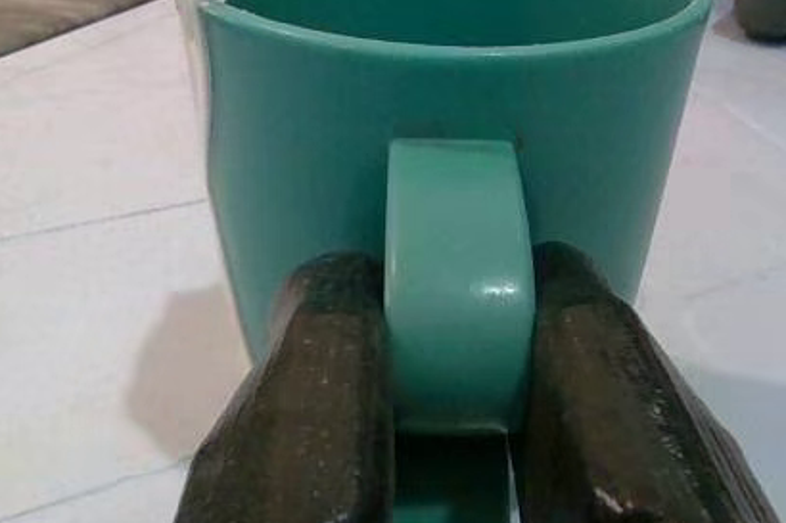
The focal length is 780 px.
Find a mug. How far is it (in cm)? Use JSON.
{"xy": [438, 96], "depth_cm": 9.2}
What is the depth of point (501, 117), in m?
0.094
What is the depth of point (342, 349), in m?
0.070
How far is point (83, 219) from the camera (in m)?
0.244
